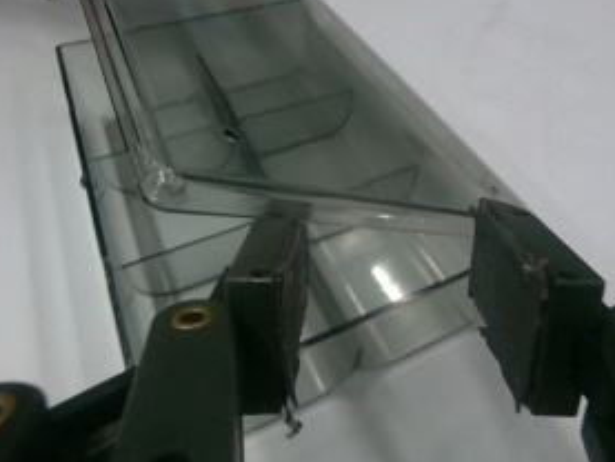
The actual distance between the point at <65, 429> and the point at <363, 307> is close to 12.8 centimetres.
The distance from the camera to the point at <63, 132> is 25.4 centimetres.
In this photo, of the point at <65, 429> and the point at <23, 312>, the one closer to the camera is the point at <65, 429>.
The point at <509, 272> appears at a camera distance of 8.3 centimetres.
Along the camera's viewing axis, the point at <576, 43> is 31.3 centimetres out.
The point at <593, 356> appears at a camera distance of 7.1 centimetres.
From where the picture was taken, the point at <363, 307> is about 18.3 centimetres away.
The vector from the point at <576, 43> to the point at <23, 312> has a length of 35.3 centimetres.
